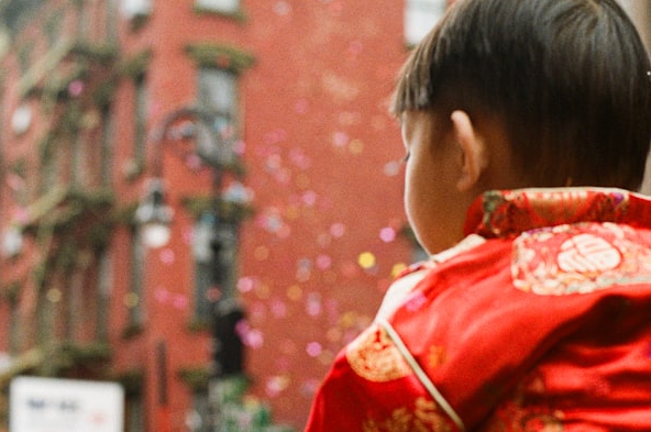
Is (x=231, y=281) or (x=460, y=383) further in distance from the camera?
(x=231, y=281)

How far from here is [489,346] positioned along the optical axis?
167 centimetres

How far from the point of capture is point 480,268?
1772 mm

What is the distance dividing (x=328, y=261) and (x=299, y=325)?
1.37 meters

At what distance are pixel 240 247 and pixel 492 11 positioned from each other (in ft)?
80.2

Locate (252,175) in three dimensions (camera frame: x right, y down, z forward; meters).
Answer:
(-1.39, -0.77, 26.83)

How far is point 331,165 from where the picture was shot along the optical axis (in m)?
27.2

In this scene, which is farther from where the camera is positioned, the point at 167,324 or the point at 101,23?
the point at 101,23

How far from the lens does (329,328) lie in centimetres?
2631

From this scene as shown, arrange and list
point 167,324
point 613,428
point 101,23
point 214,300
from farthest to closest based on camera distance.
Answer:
point 101,23 > point 167,324 > point 214,300 > point 613,428

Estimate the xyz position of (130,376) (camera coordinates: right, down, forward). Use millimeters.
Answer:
(-3728, 3068, 26830)

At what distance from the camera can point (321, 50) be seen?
27.5 meters

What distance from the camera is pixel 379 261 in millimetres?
27595

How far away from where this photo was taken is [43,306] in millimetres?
32091

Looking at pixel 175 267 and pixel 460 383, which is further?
pixel 175 267

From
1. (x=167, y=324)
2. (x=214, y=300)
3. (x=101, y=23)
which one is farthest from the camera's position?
(x=101, y=23)

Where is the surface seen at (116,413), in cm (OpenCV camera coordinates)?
(-225, 213, 1508)

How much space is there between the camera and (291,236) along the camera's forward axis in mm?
26831

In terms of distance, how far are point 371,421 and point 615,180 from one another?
0.51 m

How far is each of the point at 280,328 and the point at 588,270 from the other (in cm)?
2459

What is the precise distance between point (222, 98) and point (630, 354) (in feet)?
83.8

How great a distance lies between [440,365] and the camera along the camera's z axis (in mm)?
1668

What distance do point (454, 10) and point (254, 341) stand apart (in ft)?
79.0
